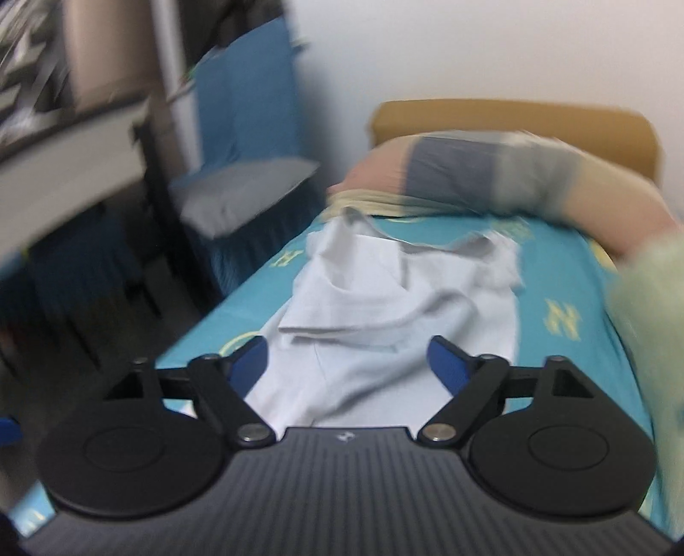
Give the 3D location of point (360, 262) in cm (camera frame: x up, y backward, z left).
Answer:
(-0.1, -36.0, -1.7)

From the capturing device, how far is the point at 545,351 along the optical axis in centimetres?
26.0

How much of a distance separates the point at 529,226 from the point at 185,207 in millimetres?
766

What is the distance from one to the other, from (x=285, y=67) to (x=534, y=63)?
738 millimetres

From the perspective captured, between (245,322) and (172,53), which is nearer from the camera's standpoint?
(245,322)

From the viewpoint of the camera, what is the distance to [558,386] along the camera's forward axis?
74 mm

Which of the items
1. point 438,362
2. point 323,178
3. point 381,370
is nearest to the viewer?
point 438,362

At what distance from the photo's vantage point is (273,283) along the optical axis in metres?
0.450

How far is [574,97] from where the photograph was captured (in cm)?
61.9

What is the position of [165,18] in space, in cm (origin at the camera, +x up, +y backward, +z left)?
(141.0, -119.3, 104.4)

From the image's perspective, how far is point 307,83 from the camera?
1.049m

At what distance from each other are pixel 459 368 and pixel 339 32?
3.740 ft

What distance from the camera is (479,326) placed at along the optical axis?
289 mm

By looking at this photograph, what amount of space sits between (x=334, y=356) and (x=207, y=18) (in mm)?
1740

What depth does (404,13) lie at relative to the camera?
29.32 inches

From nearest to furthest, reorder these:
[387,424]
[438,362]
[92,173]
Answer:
[438,362], [387,424], [92,173]

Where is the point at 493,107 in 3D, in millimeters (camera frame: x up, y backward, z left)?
(418, -716, -402)

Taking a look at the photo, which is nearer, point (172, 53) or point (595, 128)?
point (595, 128)

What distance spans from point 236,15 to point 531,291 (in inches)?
63.50

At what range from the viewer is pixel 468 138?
0.564 m

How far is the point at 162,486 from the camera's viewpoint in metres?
0.036

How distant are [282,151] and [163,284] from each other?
87.5cm

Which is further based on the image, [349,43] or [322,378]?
[349,43]
